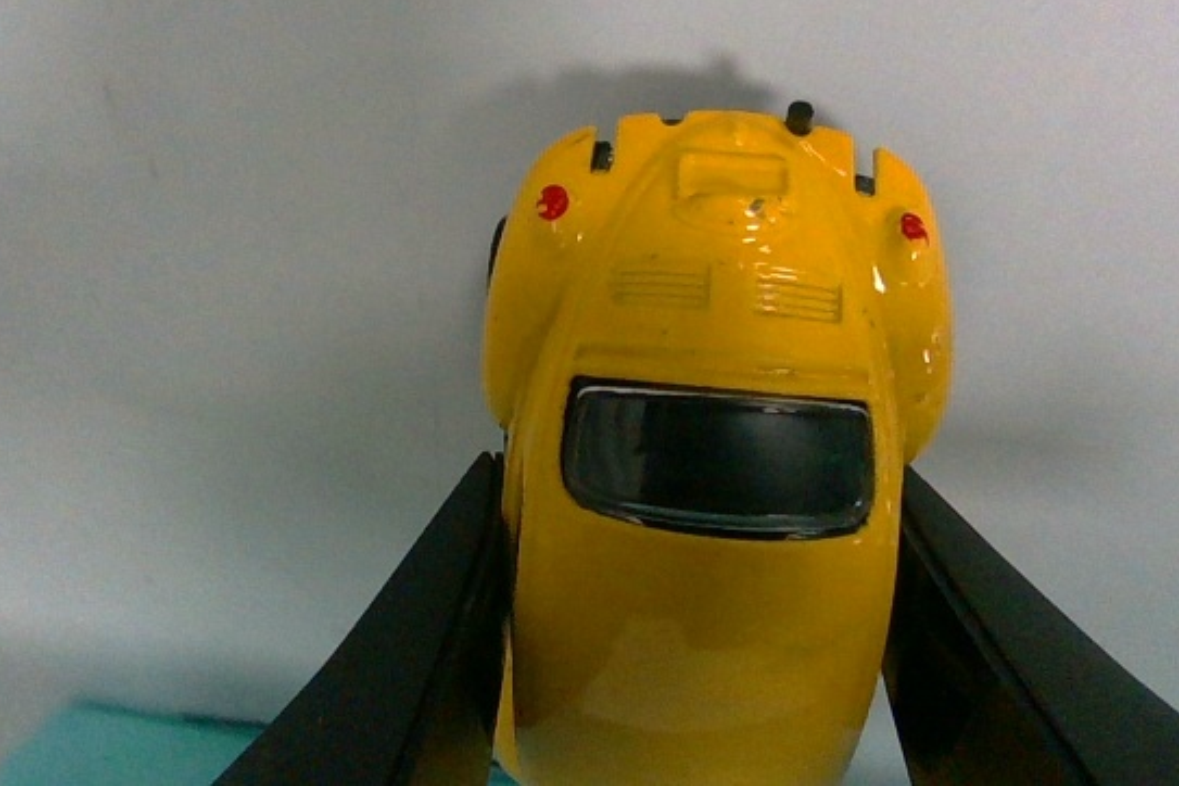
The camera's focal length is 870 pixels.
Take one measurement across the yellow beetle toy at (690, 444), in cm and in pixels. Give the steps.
Physical span ≈ 4.1 cm
Edge pixels: (509, 444), (926, 444)
Apparent span = 926 − 509 = 417 px
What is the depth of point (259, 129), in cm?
11.7
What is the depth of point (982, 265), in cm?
10.6
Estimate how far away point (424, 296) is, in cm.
12.3
